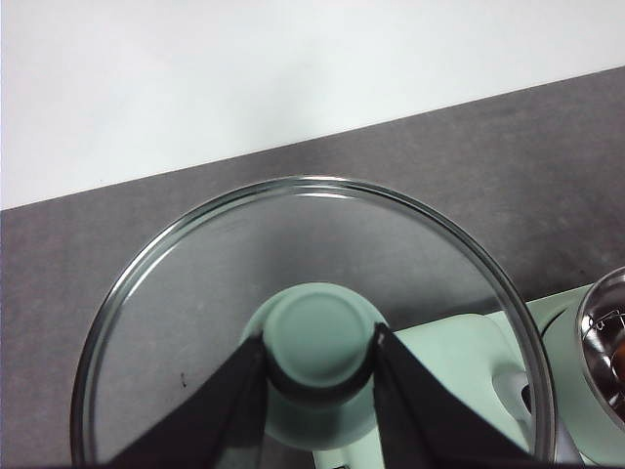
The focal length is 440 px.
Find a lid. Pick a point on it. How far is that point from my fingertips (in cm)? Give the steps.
Where the fingertips would meet: at (323, 341), depth ~ 12.3 cm
Lid: at (406, 251), depth ~ 51.5 cm
Ahead = object depth - fingertip depth = 51.5 - 12.3 = 39.2 cm
Right of the fingertips ~ 10.0 cm
Down from the fingertips ~ -1.0 cm
Distance = sqrt(ahead**2 + right**2 + down**2) = sqrt(39.2**2 + 10.0**2 + (-1.0)**2) = 40.5 cm
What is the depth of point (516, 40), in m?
0.57
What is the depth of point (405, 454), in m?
0.09
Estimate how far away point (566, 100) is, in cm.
64.2
